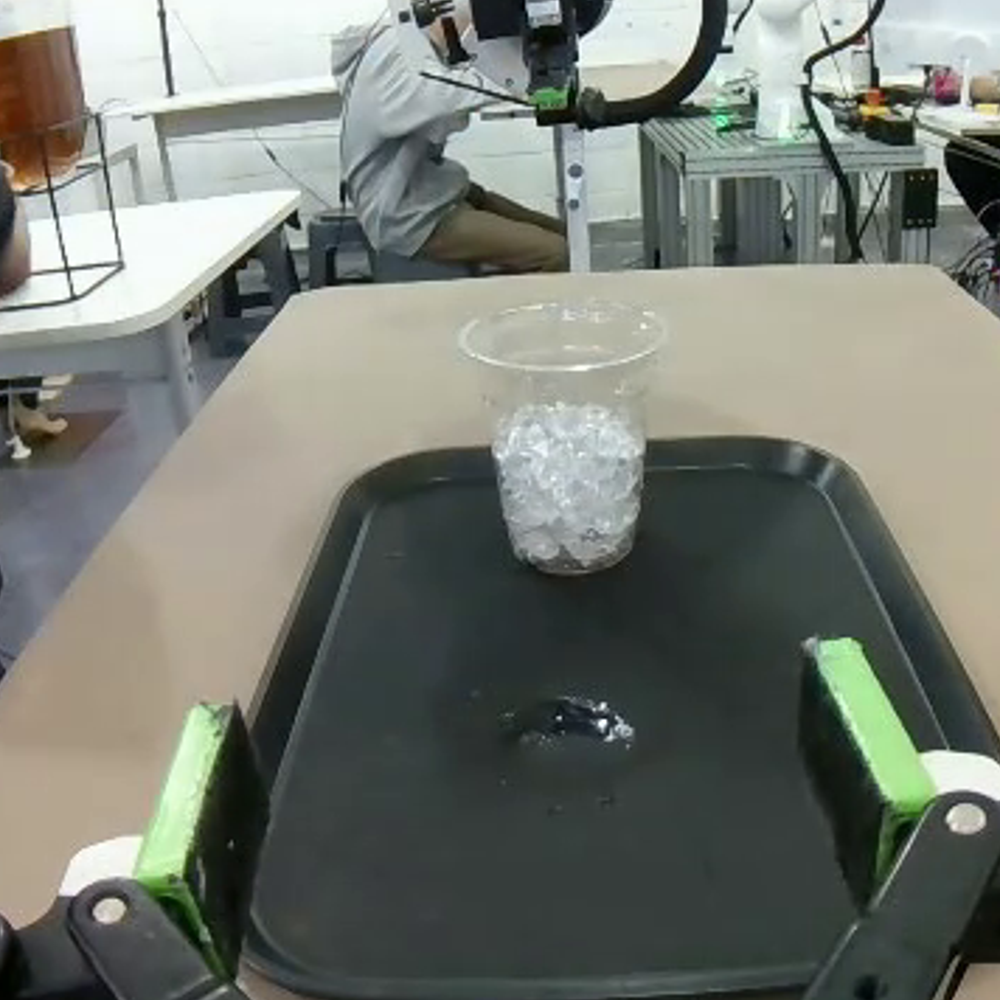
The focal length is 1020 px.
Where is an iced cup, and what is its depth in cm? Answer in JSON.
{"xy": [557, 411], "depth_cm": 41.2}
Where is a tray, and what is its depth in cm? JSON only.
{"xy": [456, 858], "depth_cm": 30.5}
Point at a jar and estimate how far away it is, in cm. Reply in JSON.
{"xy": [1, 43], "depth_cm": 84.8}
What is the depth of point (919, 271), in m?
0.857
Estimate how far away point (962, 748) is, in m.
0.319
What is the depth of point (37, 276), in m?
1.031
